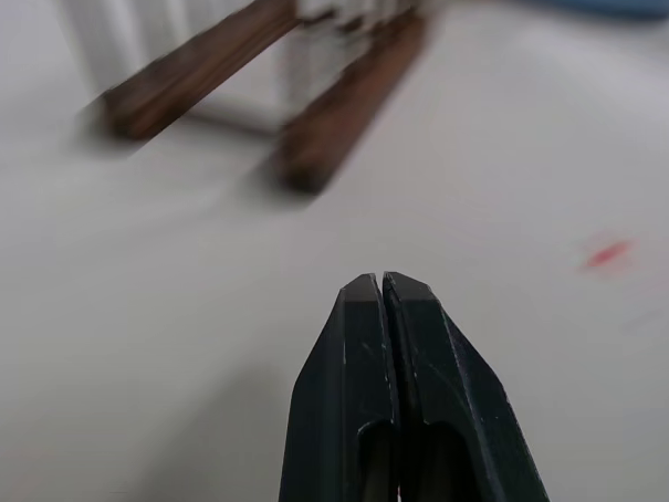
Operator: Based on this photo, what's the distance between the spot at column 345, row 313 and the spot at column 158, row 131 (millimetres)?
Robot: 188 mm
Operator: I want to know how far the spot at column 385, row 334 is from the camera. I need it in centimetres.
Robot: 7.2 cm
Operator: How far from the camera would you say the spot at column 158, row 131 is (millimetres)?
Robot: 223 mm
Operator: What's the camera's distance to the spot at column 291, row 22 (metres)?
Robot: 0.311 m
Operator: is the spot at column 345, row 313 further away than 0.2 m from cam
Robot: nope
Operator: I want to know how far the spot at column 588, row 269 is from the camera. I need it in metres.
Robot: 0.163 m
